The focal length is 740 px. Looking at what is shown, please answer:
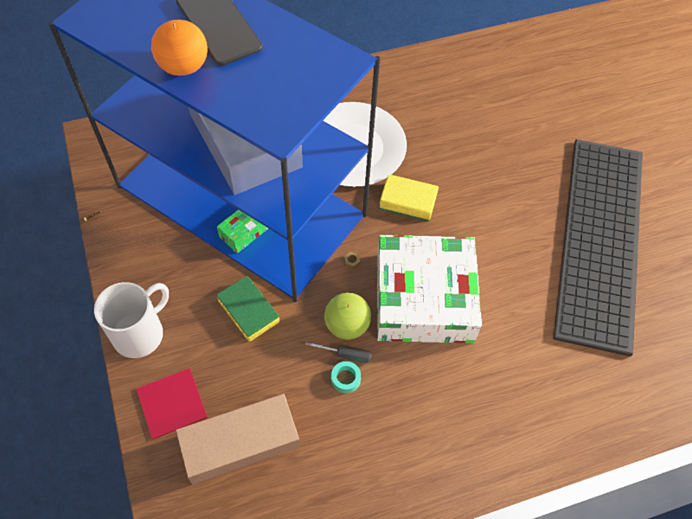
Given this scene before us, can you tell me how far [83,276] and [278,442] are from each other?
108.6 centimetres

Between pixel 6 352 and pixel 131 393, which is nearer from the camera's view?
pixel 131 393

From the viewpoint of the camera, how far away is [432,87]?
5.006 feet

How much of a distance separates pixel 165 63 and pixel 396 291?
507 millimetres

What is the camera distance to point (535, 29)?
1615 millimetres

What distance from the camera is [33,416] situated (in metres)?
1.795

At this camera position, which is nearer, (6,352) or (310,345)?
(310,345)

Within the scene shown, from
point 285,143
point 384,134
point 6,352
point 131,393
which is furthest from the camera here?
point 6,352

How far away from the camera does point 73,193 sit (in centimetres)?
211.7

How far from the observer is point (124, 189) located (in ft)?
4.530

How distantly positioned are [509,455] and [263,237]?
0.557 m

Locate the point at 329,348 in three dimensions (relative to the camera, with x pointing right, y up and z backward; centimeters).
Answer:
(-2.8, -14.6, -122.3)

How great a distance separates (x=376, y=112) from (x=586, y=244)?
476 mm

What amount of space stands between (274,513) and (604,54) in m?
1.153

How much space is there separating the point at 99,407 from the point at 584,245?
3.934ft

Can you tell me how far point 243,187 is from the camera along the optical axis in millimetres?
1133

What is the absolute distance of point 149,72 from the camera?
999mm

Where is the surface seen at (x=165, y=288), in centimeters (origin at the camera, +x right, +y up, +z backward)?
(-29.3, -4.7, -120.5)

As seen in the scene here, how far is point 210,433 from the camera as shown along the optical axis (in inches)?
43.91

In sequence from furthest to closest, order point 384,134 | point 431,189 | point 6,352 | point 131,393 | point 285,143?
point 6,352
point 384,134
point 431,189
point 131,393
point 285,143

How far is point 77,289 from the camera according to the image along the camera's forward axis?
6.451 feet

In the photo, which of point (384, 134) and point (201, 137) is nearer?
point (201, 137)

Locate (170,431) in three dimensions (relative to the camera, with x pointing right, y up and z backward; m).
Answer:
(-0.273, -0.267, -1.156)
